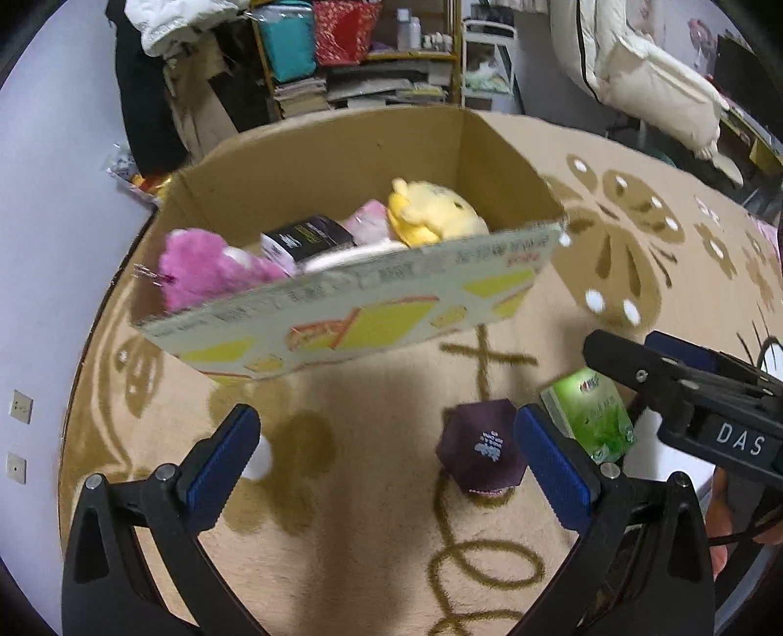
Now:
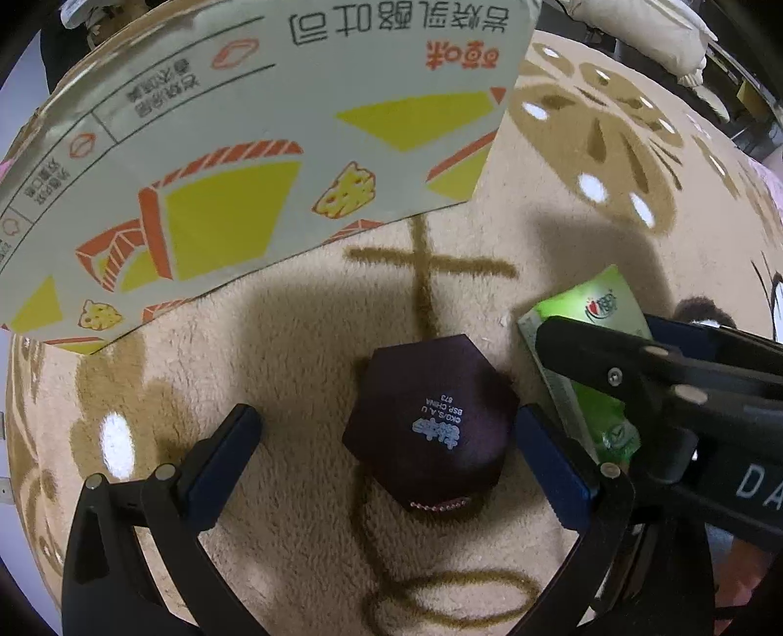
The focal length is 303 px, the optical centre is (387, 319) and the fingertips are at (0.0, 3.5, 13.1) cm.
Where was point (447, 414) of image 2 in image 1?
[494, 441]
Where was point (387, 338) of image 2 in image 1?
[461, 398]
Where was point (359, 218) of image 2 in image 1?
[451, 327]
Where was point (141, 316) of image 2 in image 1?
[294, 368]
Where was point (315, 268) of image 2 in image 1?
[421, 353]
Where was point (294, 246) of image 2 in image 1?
[411, 340]
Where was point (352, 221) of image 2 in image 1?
[447, 329]
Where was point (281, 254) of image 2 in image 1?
[402, 343]
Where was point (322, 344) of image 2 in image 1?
[424, 398]
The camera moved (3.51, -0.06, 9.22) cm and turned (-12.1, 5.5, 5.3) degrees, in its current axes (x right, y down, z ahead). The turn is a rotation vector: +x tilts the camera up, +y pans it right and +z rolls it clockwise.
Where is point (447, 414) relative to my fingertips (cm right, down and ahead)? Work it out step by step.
Same point in image 1: (494, 441)
Lens distortion: too large to triangulate
Depth ≈ 10.8 cm
Right of the camera ≈ 2.3 cm
Down from the camera ≈ 3.6 cm
From the fingertips = (right, down, depth) - fingertips = (2.3, 3.6, 10.8) - (0.0, 3.5, 13.1) = (2.3, 0.1, -2.3) cm
Between the fingers? maybe
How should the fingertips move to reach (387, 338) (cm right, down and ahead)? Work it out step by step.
Same point in image 1: (461, 398)
Lens distortion: too large to triangulate
Depth ≈ 11.9 cm
Right of the camera = (x - centre x) * depth / focal length = (387 - 387) * 11.9 / 303 = 0.0 cm
Down from the camera = (y - centre y) * depth / focal length = (338 - 319) * 11.9 / 303 = 0.7 cm
From the fingertips = (right, down, depth) - fingertips = (0.0, 0.7, 11.9) - (0.0, 3.5, 13.1) = (0.0, -2.8, -1.2) cm
Between the fingers? no
